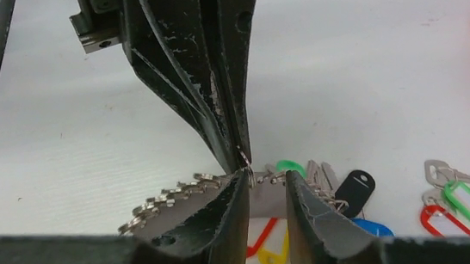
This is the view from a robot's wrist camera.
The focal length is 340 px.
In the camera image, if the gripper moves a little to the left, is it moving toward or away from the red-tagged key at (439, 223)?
Away from
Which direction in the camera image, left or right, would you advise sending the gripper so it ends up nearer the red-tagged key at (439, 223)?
Right
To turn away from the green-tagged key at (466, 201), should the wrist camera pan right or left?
Left
